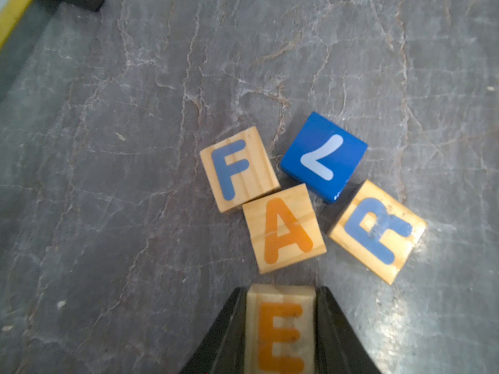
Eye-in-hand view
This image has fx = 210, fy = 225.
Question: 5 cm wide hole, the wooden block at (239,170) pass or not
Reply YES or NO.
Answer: YES.

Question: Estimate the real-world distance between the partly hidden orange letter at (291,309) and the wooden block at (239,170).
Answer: 5.9 cm.

